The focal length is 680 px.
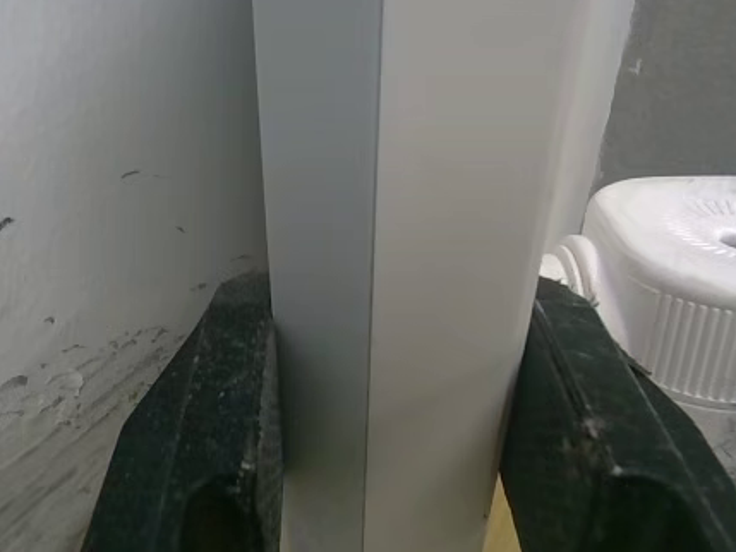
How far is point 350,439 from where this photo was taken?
7.8 cm

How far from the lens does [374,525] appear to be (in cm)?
8.6

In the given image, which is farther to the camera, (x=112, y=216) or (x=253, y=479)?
(x=112, y=216)

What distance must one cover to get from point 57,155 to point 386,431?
50 mm

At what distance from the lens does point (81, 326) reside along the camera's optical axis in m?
0.09

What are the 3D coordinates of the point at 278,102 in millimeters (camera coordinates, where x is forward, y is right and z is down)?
(63, -9, -17)

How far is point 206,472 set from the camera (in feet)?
0.20

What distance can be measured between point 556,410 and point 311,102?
0.04 meters

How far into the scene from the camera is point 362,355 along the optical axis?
0.07 metres

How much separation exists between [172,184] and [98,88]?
0.02 meters

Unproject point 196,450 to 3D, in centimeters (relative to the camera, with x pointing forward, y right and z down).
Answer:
(6.2, -1.6, 1.6)

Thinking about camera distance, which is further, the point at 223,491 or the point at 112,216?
the point at 112,216

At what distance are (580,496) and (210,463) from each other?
0.111 ft

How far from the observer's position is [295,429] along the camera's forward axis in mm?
81

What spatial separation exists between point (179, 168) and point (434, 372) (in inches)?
1.81

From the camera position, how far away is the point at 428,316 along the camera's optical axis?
0.07 m

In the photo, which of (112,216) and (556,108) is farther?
(112,216)

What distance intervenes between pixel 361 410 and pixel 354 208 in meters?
0.02

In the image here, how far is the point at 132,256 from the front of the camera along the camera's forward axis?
0.09 meters

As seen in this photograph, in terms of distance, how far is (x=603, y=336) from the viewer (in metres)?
0.07

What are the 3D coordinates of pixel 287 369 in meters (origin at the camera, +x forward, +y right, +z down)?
(0.077, -0.009, 0.010)
